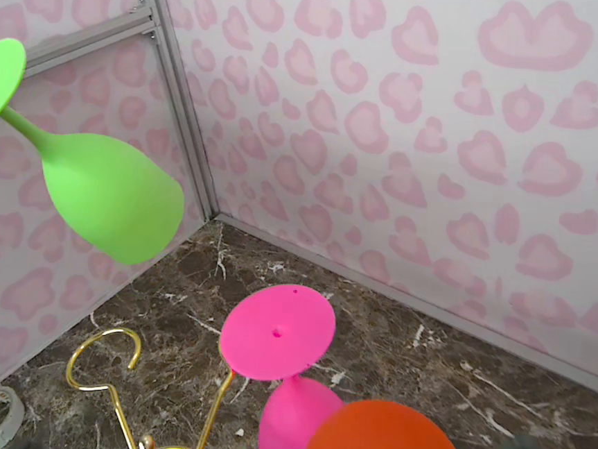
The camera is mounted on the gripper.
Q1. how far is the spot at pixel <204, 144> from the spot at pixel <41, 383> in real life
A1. Around 19.1 inches.

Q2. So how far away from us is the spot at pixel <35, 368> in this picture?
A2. Around 28.1 inches.

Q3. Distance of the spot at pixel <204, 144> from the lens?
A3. Around 36.4 inches.

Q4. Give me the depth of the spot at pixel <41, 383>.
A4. Around 27.2 inches.

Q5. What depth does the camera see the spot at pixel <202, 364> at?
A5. Around 26.8 inches.

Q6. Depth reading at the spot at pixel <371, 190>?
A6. Around 27.7 inches.

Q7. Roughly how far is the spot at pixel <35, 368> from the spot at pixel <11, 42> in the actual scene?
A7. Around 23.4 inches.

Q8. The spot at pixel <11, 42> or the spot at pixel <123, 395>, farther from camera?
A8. The spot at pixel <123, 395>.

